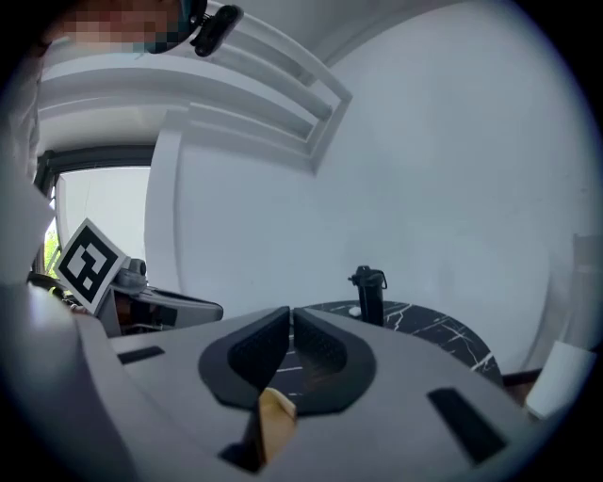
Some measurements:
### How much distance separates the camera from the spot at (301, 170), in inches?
39.1 in

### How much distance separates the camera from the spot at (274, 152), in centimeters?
84.7 cm

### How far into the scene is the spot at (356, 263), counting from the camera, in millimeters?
883 mm

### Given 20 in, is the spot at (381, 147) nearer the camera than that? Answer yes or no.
no

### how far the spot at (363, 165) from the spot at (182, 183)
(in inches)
38.3 in

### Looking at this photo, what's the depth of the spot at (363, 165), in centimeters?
77.8 cm

